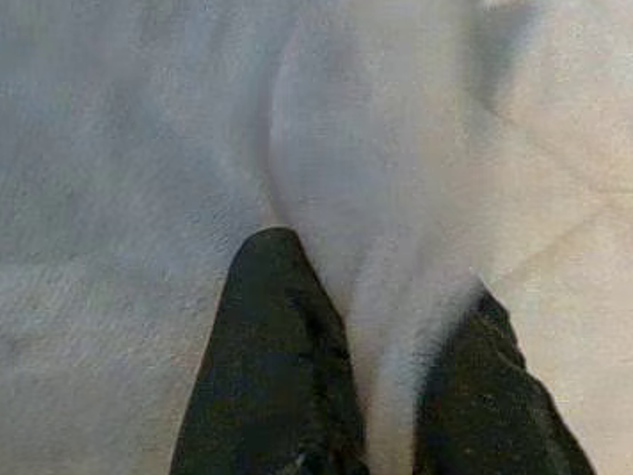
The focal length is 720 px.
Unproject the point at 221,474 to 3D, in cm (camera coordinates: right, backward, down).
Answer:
(-0.8, -6.1, 2.0)

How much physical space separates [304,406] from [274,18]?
7.2 centimetres

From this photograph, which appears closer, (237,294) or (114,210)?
(237,294)

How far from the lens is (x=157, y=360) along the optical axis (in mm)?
88

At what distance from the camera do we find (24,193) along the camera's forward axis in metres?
0.099

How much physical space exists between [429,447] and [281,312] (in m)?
0.019

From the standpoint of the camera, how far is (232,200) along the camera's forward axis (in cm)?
10.0

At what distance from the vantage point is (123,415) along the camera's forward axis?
0.083 metres

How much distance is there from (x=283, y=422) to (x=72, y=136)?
0.062 metres

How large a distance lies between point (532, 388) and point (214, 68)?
0.227 feet

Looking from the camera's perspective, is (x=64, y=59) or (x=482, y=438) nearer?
(x=482, y=438)

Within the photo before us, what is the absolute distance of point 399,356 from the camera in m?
0.069

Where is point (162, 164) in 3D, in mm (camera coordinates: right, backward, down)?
(-23, -104, -11)

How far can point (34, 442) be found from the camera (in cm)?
8.1

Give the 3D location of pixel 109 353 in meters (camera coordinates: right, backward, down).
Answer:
(-0.026, -0.088, 0.014)

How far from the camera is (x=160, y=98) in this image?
108 millimetres

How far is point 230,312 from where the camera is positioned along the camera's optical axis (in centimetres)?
7.5

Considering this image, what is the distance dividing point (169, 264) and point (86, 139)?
25 millimetres

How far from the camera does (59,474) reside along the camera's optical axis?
79 mm

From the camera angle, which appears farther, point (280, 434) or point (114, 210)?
point (114, 210)
